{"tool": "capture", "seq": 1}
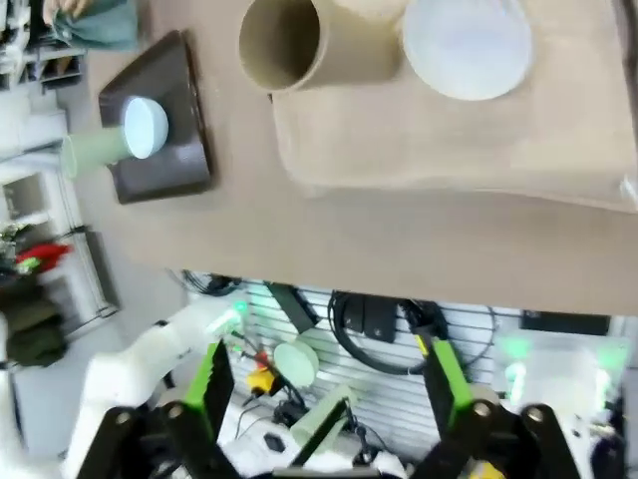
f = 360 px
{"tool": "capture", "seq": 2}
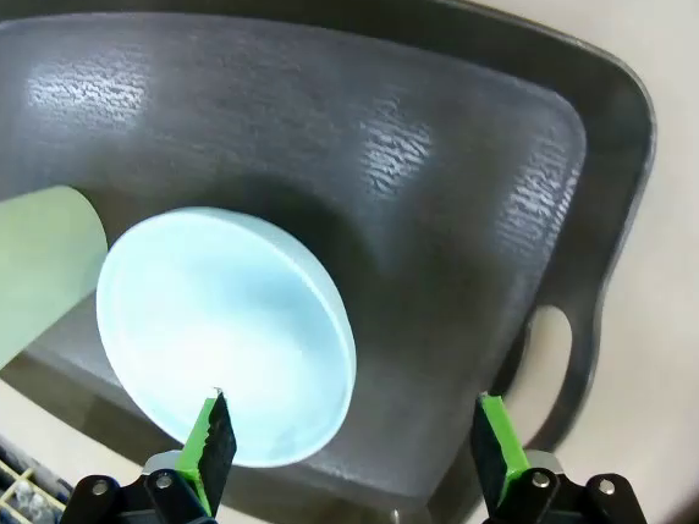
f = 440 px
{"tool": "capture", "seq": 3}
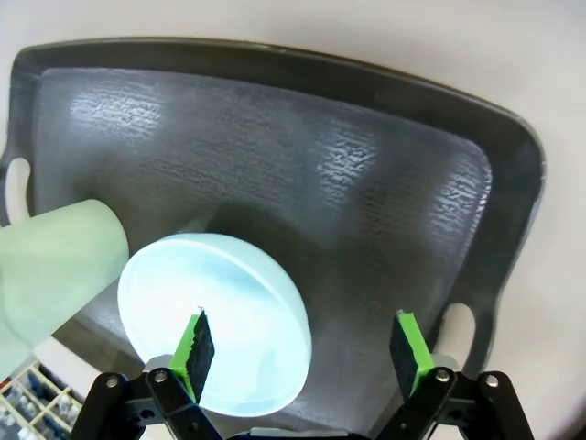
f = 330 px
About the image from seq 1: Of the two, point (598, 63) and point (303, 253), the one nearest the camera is point (598, 63).
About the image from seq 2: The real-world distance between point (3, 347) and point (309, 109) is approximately 0.168 m.
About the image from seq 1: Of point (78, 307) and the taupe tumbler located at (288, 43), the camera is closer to the taupe tumbler located at (288, 43).
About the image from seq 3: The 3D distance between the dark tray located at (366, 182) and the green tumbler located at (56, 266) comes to 0.181 m.
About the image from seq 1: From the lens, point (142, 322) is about 3.270 m away.
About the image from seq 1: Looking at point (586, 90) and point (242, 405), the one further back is point (242, 405).
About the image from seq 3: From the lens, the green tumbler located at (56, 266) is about 0.156 m away.
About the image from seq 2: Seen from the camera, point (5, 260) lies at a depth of 0.147 m.
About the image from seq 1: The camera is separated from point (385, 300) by 0.631 m.
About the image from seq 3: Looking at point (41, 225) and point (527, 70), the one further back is point (41, 225).
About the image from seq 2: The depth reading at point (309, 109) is 0.174 m.
